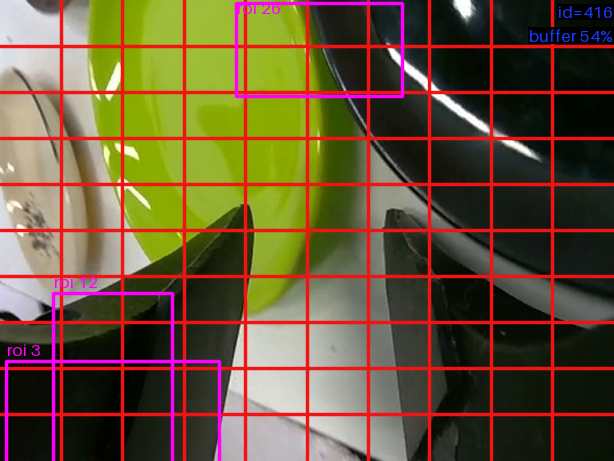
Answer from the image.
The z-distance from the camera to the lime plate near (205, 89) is 7.9 inches.
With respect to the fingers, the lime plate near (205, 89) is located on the left.
